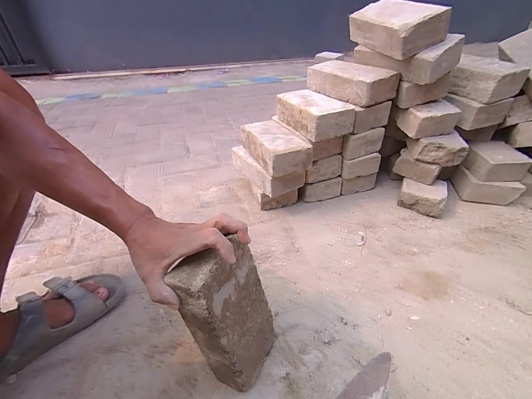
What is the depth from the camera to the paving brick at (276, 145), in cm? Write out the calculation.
Edge pixels: (242, 146), (312, 146)
Physical size across the view ≈ 17.6 cm
Size in pixels = 312 − 242 = 70 px
Focal length ≈ 260 px
Depth = focal length × physical size / size in pixels = 260 × 17.6 / 70 = 65.4 cm
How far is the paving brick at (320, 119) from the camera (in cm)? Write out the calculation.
Edge pixels: (276, 101), (353, 127)
Physical size across the view ≈ 20.7 cm
Size in pixels = √((353 − 276)² + (127 − 101)²) = 81 px
Depth = focal length × physical size / size in pixels = 260 × 20.7 / 81 = 66.4 cm
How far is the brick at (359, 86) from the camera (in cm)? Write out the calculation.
Edge pixels: (307, 75), (396, 92)
Physical size across the view ≈ 23.2 cm
Size in pixels = √((396 − 307)² + (92 − 75)²) = 91 px
Depth = focal length × physical size / size in pixels = 260 × 23.2 / 91 = 66.3 cm
